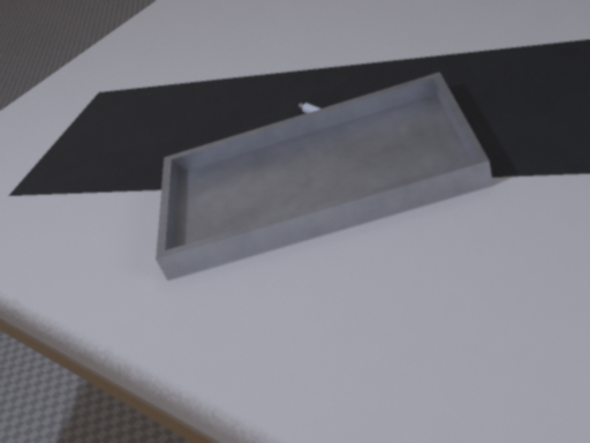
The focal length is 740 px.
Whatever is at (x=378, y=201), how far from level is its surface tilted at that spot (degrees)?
90 deg

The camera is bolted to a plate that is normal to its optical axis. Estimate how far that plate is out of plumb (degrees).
37 deg

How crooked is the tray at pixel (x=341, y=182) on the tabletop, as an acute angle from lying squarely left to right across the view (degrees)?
6 deg

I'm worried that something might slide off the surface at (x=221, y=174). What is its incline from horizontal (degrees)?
0 deg

